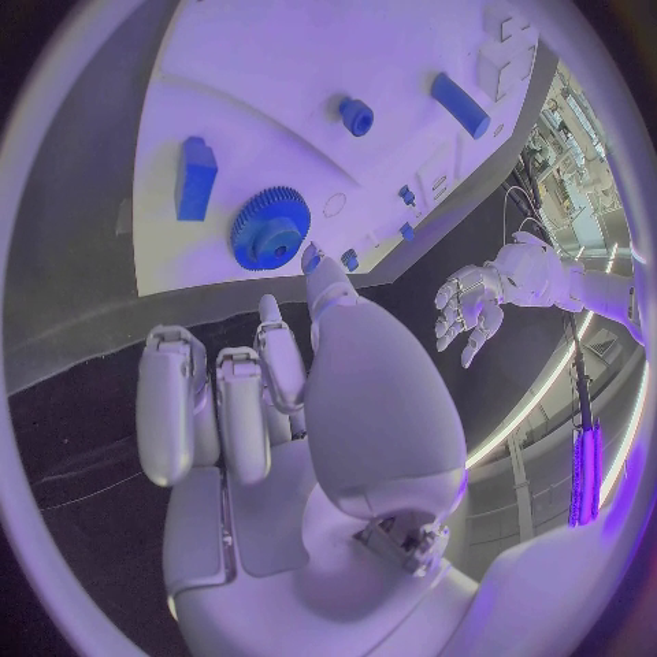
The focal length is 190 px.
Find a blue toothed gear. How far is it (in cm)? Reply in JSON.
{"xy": [270, 229], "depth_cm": 10.8}
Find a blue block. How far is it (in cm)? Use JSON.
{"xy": [197, 164], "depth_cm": 4.5}
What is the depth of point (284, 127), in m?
0.07
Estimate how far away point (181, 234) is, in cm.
8.4
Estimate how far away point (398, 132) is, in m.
0.09
